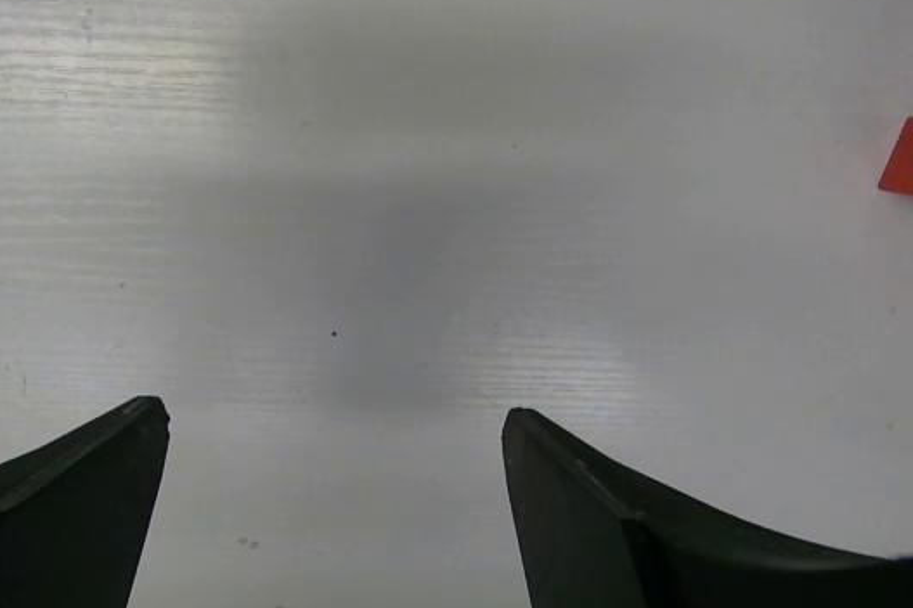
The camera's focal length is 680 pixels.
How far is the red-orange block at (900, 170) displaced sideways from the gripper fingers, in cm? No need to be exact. right: 22
